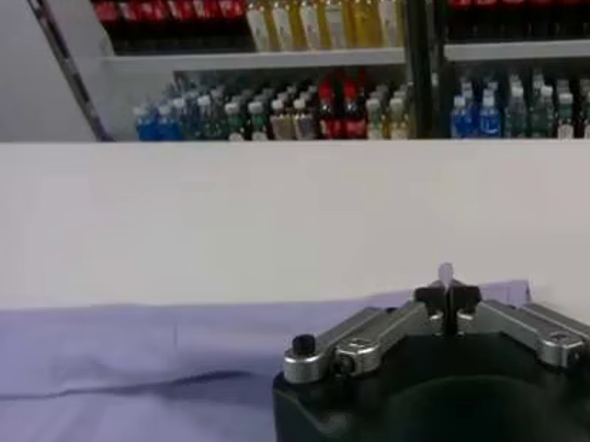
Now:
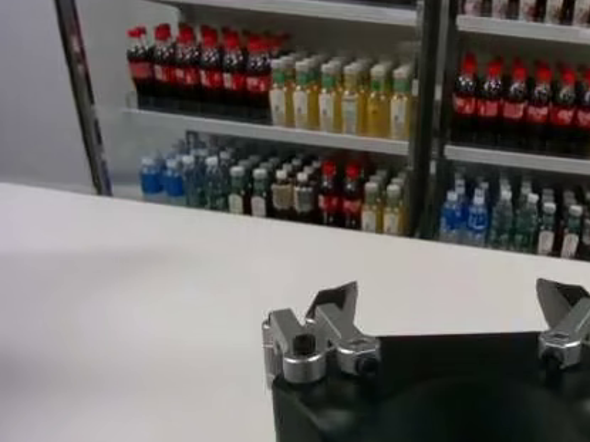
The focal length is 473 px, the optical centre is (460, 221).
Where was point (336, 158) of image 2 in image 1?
[332, 79]
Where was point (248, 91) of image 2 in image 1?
[223, 17]
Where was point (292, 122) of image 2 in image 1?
[277, 45]
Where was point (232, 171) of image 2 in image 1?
[227, 108]
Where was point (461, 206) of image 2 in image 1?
[470, 111]
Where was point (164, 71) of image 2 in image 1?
[130, 8]
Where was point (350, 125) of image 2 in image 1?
[339, 39]
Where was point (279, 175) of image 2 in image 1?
[275, 105]
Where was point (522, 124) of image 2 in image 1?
[526, 8]
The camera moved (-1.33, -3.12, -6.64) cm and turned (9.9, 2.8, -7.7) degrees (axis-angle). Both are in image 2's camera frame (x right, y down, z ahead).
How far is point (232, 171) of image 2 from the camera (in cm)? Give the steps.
Same point in image 1: (227, 108)
Lens distortion: small
With the camera's turn undone = (227, 108) rotated by (-9.9, -2.8, 7.7) degrees = (217, 159)
Disparity in x = 217 − 232 = -15 px
Pixels from centre = 217 − 460 = -243 px
Depth = (focal length × move right − pixels from centre × move ahead) ÷ disparity = (473 × (-1.33) − (-243) × (-6.64)) ÷ (-15) = (-629.09 − 1613.52) ÷ (-15) = -2242.61 ÷ (-15) = 149.5 cm
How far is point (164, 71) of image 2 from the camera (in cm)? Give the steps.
Same point in image 1: (130, 8)
Lens distortion: small
With the camera's turn undone = (130, 8) rotated by (-9.9, -2.8, 7.7) degrees = (144, 53)
Disparity in x = 144 − 164 = -20 px
Pixels from centre = 144 − 460 = -316 px
Depth = (focal length × move right − pixels from centre × move ahead) ÷ disparity = (473 × (-1.33) − (-316) × (-6.64)) ÷ (-20) = (-629.09 − 2098.24) ÷ (-20) = -2727.33 ÷ (-20) = 136.4 cm
